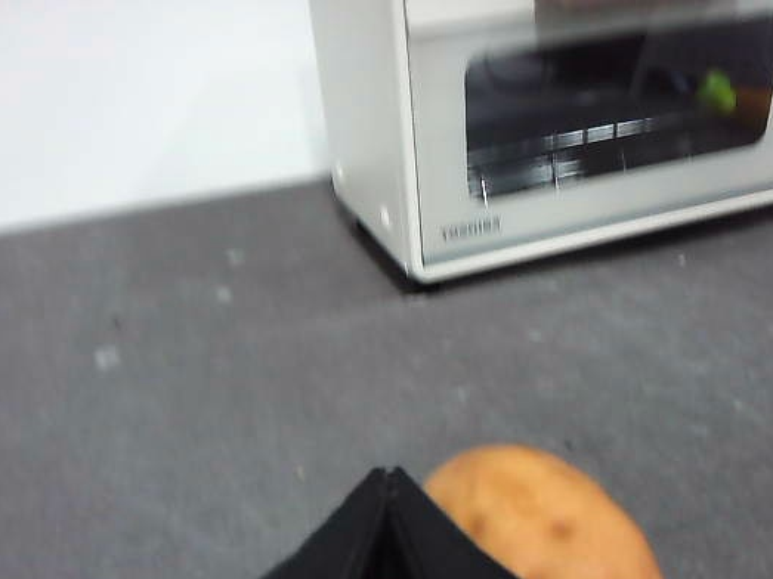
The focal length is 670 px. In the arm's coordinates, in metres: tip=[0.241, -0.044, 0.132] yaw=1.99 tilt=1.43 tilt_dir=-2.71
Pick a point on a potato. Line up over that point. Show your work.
Potato: at (546, 526)
Spot straight below the gripper: below the image
Offset right in the image: about 0.042 m
Offset up in the image: about 0.063 m
Image right, in the arm's axes = (cos(yaw), sin(yaw)) = (cos(1.99), sin(1.99)) = (-0.407, 0.913)
Image up, in the arm's axes = (-sin(yaw), cos(yaw)) = (-0.913, -0.407)
Move = offset right * image right + offset up * image up = 0.042 * (-0.407, 0.913) + 0.063 * (-0.913, -0.407) = (-0.075, 0.013) m
Goal = tip + move = (0.241, -0.044) + (-0.075, 0.013) = (0.166, -0.031) m
Distance to move = sqrt((-0.075)^2 + 0.013^2) = 0.076 m
Lined up before the move (within 0.02 m)? 0.076 >= 0.02, so no
